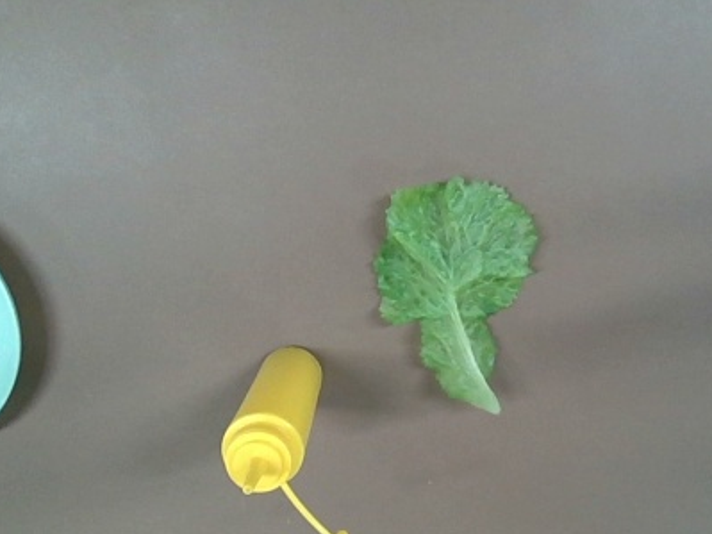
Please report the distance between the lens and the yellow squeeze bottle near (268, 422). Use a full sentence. From where the picture was taken, the yellow squeeze bottle near (268, 422) is about 394mm away.
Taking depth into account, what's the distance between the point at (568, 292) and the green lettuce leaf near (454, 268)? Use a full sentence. A straight line from the point at (568, 292) to the green lettuce leaf near (454, 268) would be 96mm long.
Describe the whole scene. A yellow squeeze bottle and a wrinkly green lettuce leaf rest on a plain brownish-grey surface. The edge of a mint green object with a curved rim shows at the left side of the photo.
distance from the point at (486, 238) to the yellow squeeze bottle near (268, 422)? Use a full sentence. Measured point to point, the point at (486, 238) and the yellow squeeze bottle near (268, 422) are 205mm apart.
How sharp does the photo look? Slightly soft and grainy
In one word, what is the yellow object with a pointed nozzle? Bottle
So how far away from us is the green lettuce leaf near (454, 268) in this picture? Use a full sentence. Along the camera's viewing axis, the green lettuce leaf near (454, 268) is 489mm out.
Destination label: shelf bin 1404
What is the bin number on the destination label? The bin number is 1404.
